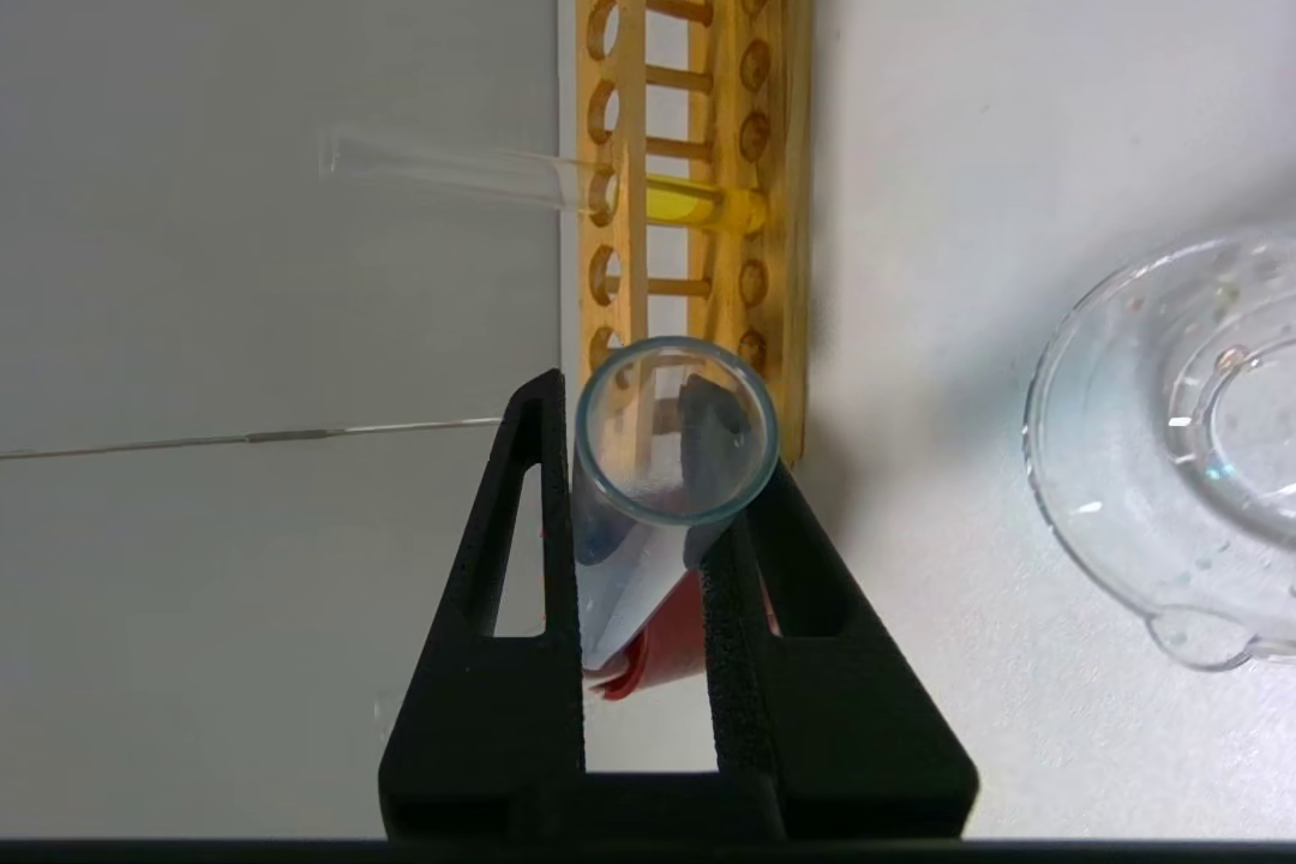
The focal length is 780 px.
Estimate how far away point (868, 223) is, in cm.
29.0
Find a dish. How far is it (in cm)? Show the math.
Pixel: (1204, 445)
Edges: (1178, 246), (1178, 661)
Apparent size = 661 - 246 = 415 px
True size: about 10.8 cm
Distance from the camera = focal length * true size / apparent size = 780 * 10.8 / 415 = 20.3 cm
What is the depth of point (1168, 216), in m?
0.205
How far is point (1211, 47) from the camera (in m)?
0.194
